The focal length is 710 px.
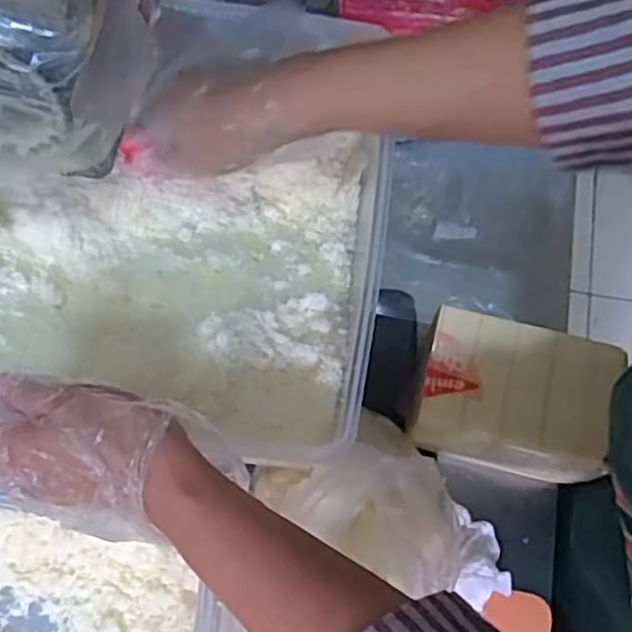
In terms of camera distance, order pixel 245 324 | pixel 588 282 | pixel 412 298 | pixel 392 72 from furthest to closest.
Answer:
pixel 588 282
pixel 412 298
pixel 245 324
pixel 392 72

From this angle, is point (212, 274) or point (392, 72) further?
point (212, 274)

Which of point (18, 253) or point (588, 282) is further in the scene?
point (588, 282)

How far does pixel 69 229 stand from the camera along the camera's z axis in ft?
1.552

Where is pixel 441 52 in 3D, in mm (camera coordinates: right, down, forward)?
(63, -135, 383)

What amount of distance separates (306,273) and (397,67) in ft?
0.495

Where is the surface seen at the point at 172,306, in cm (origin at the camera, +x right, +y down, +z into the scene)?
(-9.5, -0.6, 45.8)

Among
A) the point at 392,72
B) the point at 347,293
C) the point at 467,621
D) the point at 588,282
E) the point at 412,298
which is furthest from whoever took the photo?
the point at 588,282

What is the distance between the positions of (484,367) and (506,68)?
0.220 meters

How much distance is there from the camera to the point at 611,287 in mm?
1418

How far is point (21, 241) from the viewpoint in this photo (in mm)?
474

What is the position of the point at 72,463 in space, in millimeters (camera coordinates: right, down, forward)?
(-121, 74, 338)

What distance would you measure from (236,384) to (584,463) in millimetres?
254

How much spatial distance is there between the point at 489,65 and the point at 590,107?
53 mm

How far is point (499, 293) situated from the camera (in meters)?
0.611

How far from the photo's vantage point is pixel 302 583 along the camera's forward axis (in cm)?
30.5

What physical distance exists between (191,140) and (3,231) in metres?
0.148

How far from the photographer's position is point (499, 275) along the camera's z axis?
2.024 feet

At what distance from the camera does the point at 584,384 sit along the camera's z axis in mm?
522

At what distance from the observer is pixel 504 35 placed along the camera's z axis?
1.208 ft

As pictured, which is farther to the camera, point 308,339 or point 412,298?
point 412,298

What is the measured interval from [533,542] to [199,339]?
311 millimetres

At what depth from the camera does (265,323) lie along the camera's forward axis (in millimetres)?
446
